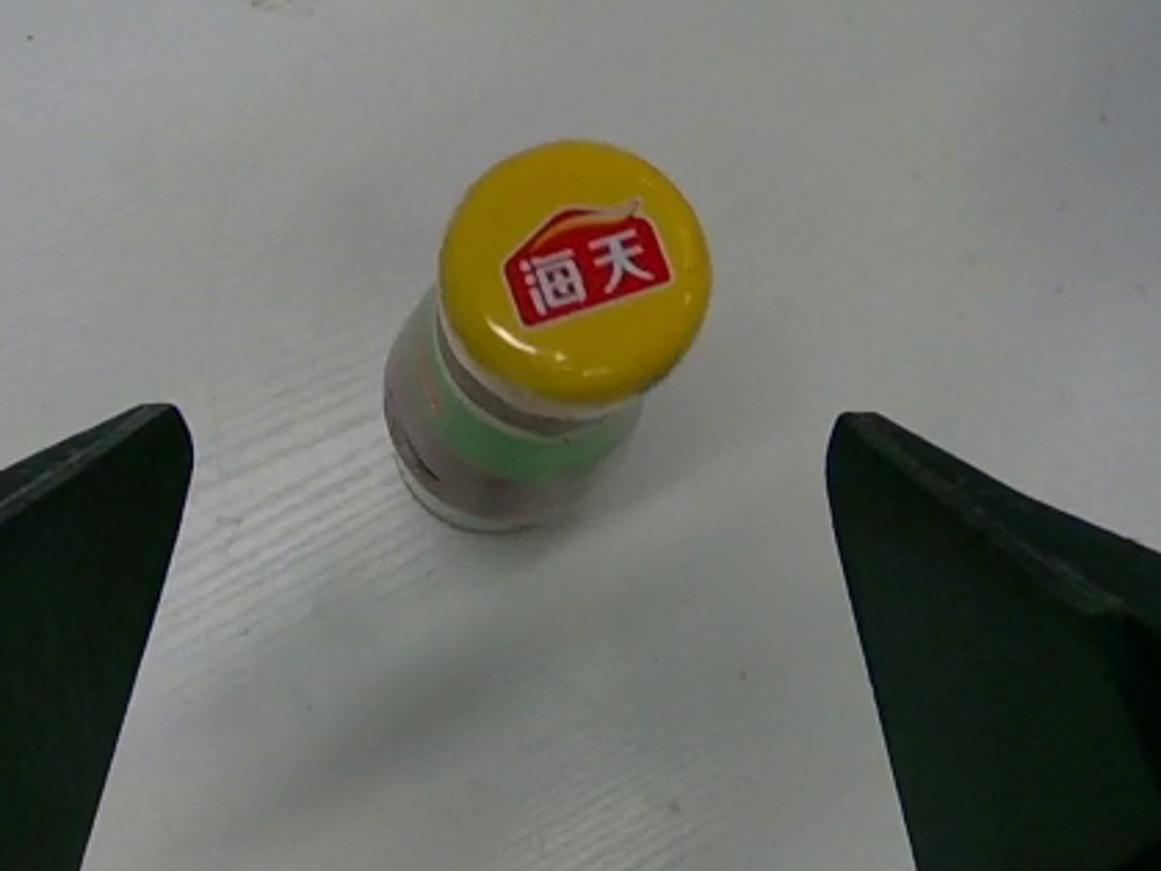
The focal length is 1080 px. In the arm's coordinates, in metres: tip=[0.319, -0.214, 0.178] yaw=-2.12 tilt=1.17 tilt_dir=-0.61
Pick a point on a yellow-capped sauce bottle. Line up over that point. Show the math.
Yellow-capped sauce bottle: pixel (568, 300)
Going straight down, the gripper lands at: (506, 433)
Gap right in the picture ≈ 0.004 m
Gap up in the picture ≈ 0.011 m
Picture right, in the arm's axes = (cos(yaw), sin(yaw)) = (cos(-2.12), sin(-2.12)) = (-0.522, -0.853)
Picture up, in the arm's axes = (-sin(yaw), cos(yaw)) = (0.853, -0.522)
Move = gap right × picture right + gap up × picture up = 0.004 × (-0.522, -0.853) + 0.011 × (0.853, -0.522) = (0.007, -0.009) m
Goal = tip + move = (0.319, -0.214) + (0.007, -0.009) = (0.326, -0.223) m
Length of the move = √(0.007² + (-0.009)²) = 0.011 m
Lined up before moving (within 0.02 m)? 0.011 < 0.02, so yes
